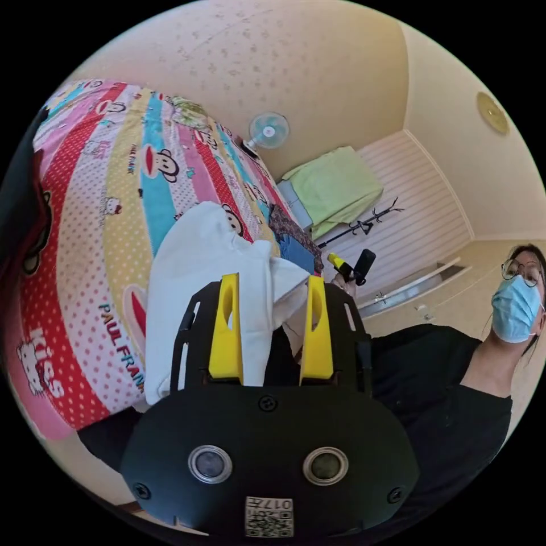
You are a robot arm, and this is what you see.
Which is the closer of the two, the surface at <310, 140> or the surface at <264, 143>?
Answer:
Of the surface at <310, 140> and the surface at <264, 143>, the shallower in depth is the surface at <264, 143>.
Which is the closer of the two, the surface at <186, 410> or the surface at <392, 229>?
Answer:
Of the surface at <186, 410> and the surface at <392, 229>, the shallower in depth is the surface at <186, 410>.
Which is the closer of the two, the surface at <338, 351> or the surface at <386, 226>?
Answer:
Of the surface at <338, 351> and the surface at <386, 226>, the shallower in depth is the surface at <338, 351>.
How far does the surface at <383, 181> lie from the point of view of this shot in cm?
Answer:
The surface at <383, 181> appears at a camera distance of 187 cm.
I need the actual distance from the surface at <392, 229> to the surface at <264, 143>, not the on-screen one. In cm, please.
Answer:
The surface at <392, 229> and the surface at <264, 143> sit about 212 cm from each other.
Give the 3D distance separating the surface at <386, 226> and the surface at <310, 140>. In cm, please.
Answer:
The estimated distance from the surface at <310, 140> to the surface at <386, 226> is 163 cm.
